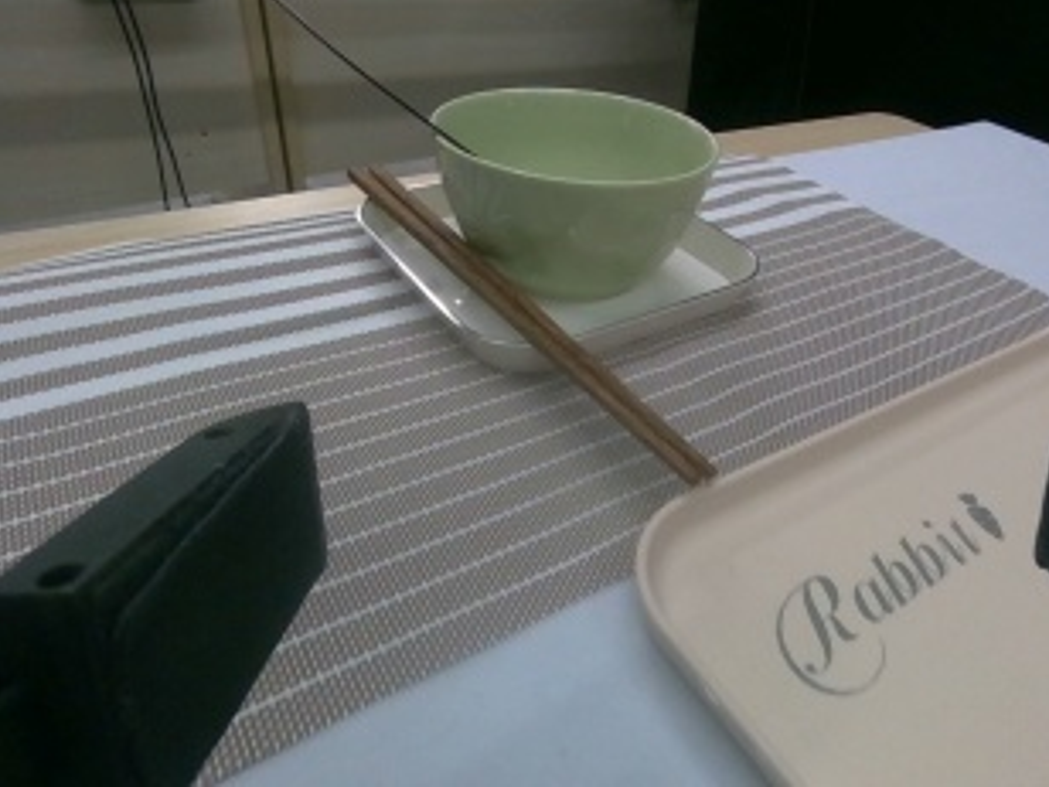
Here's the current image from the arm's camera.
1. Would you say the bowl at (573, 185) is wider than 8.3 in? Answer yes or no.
No
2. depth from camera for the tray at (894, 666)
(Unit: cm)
19.3 cm
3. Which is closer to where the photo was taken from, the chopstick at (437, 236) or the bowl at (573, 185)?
The bowl
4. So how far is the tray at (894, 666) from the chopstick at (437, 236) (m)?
0.239 m
